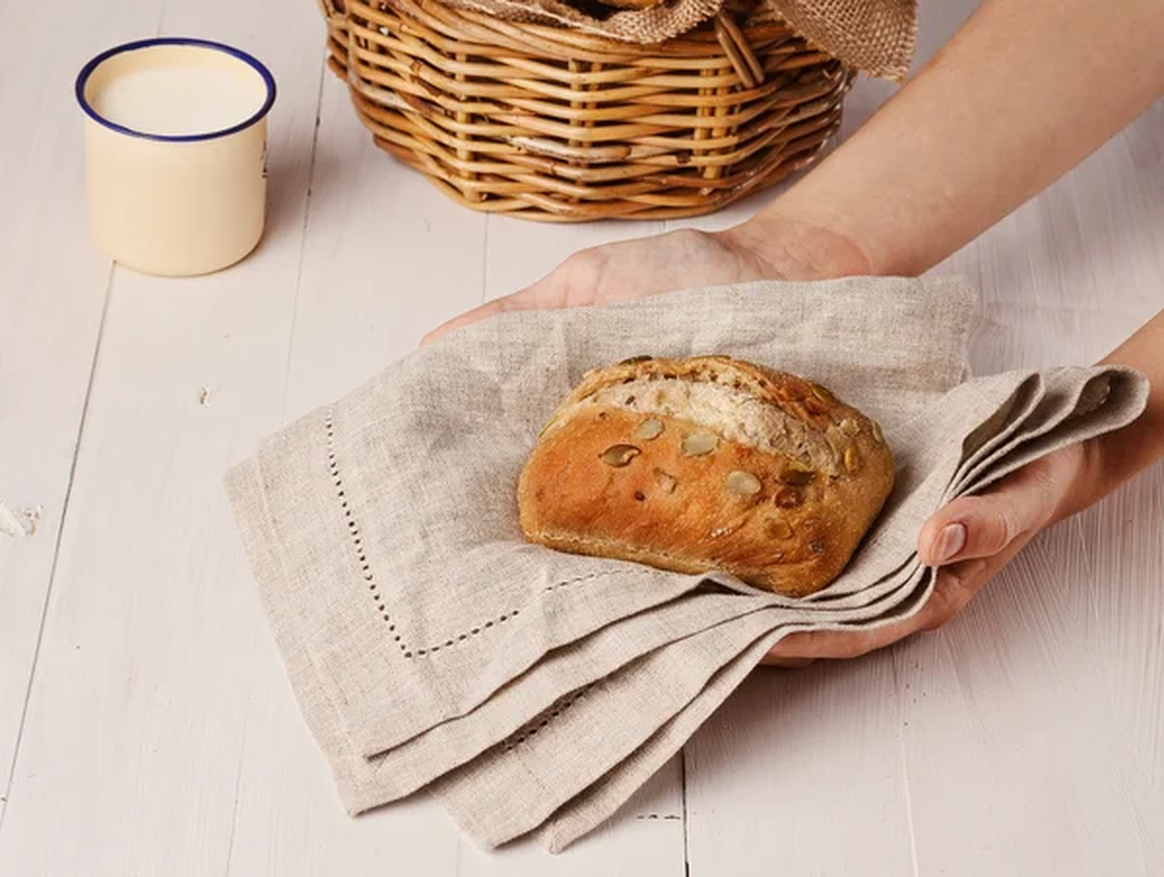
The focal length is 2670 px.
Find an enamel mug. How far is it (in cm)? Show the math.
Position in the image: (175, 154)
Edges: (173, 39), (179, 274)
Apparent size = √((179 − 173)² + (274 − 39)²) = 235 px
Actual size ≈ 9.3 cm
Distance = focal length × actual size / apparent size = 2670 × 9.3 / 235 = 105.7 cm
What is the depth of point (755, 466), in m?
0.872
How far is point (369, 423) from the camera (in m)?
0.921
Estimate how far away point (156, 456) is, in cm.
98.8
